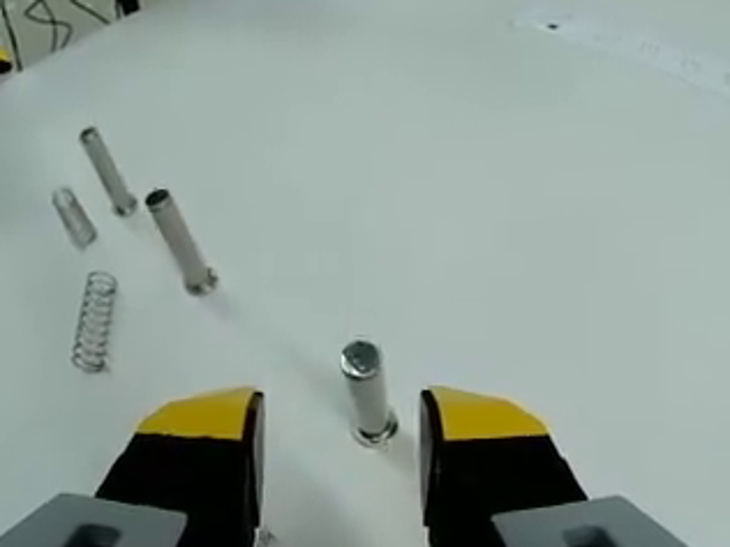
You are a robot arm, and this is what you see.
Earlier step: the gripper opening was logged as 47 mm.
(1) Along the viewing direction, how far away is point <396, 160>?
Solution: 10.9 inches.
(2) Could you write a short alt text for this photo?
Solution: A gripper with yellow-and-black fingers hovers over small metal parts on a white surface.
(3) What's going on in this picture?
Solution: A two-fingered gripper is positioned around a shiny metal cylinder with a flared base, while similar cylinders and coiled springs lie off to the left on a white surface.
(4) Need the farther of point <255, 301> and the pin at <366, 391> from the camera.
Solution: Point <255, 301>.
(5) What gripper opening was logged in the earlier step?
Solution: 47 mm
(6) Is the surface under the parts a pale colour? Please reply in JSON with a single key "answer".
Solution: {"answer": "yes"}
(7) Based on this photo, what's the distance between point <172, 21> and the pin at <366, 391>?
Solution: 21.0 inches.
